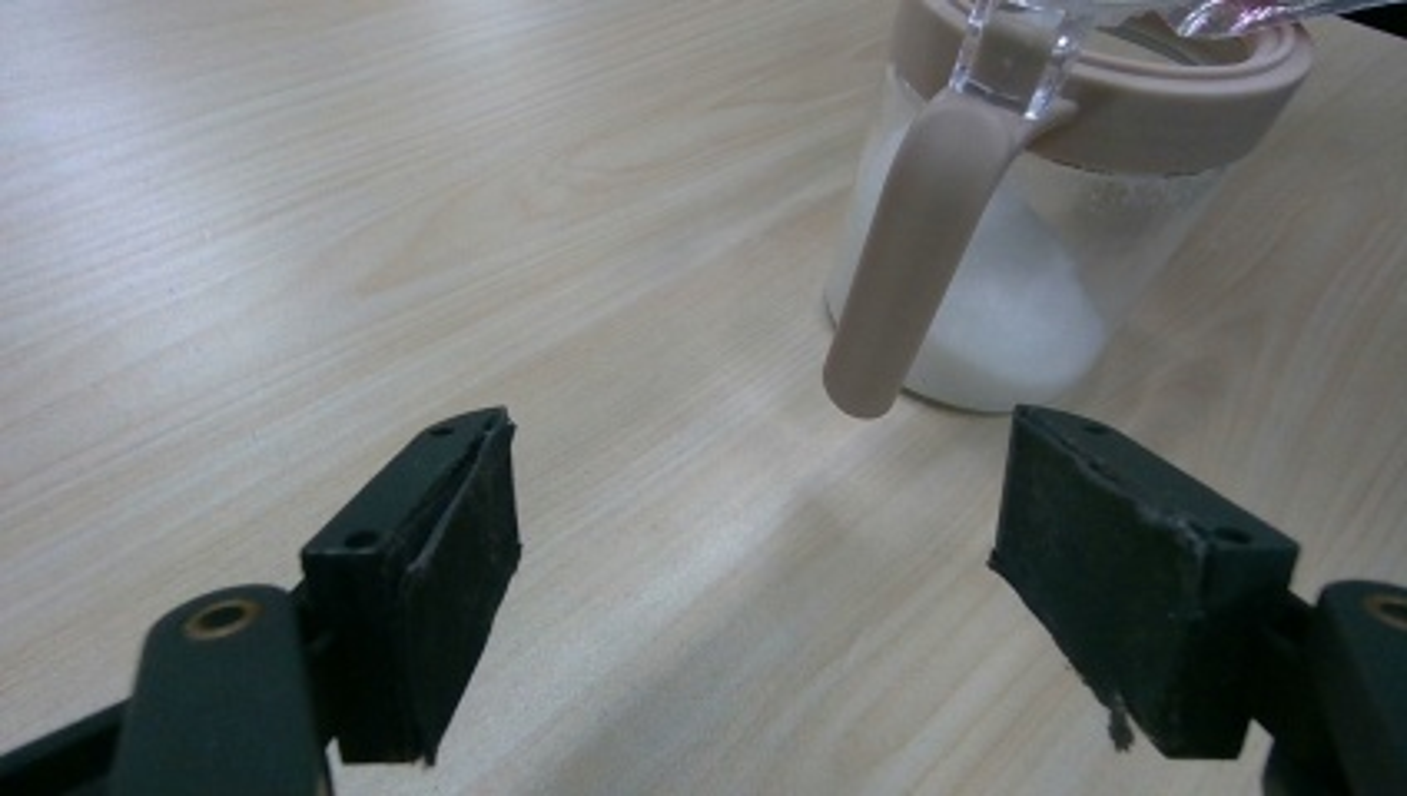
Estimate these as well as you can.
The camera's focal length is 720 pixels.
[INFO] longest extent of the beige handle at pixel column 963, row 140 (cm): 6.5
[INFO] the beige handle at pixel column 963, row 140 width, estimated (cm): 1.7
